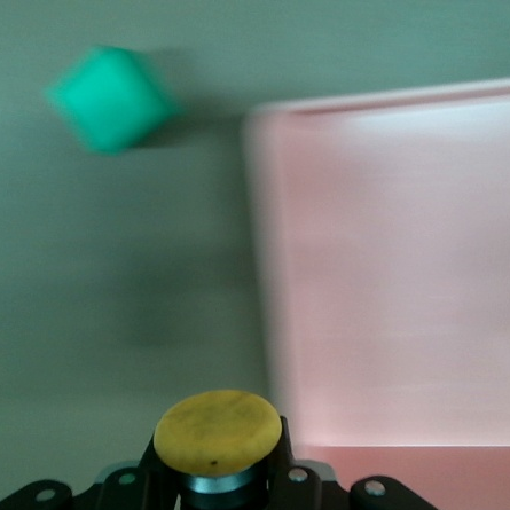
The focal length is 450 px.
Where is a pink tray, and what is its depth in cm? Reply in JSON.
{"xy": [437, 234], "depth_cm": 32.5}
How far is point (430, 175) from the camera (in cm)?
30.9
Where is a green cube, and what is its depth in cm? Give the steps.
Position in the image: (110, 97)
Edge pixels: (72, 127), (149, 70)
Apparent size = sqrt((149 - 72)^2 + (127 - 70)^2) = 96 px
Real size: about 6.4 cm
Depth = focal length * real size / apparent size = 450 * 6.4 / 96 = 30.0 cm
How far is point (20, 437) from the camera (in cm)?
46.6
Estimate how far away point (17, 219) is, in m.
0.366
